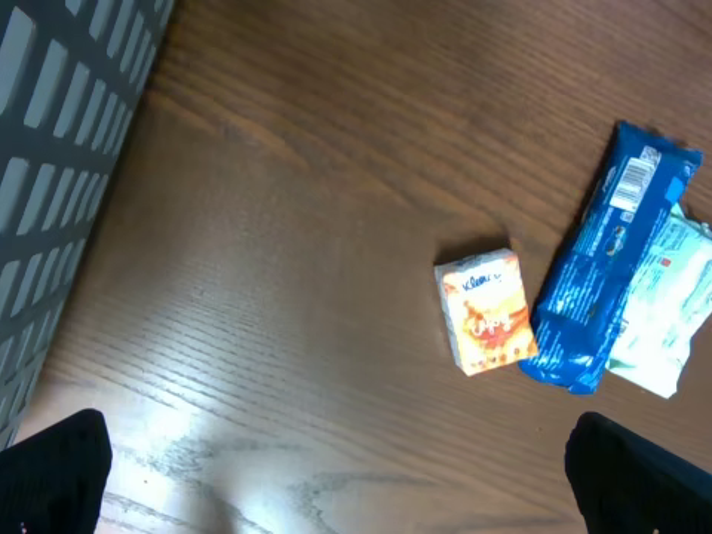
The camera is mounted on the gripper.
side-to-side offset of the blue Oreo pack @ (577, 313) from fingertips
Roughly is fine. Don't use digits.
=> right by seventeen centimetres
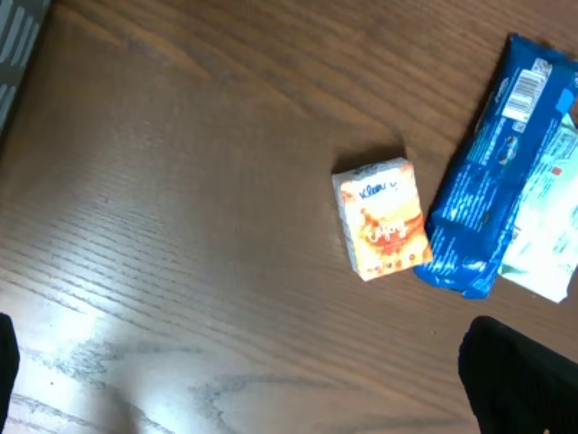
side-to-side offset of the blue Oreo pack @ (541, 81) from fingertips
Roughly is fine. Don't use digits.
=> right by twenty-one centimetres
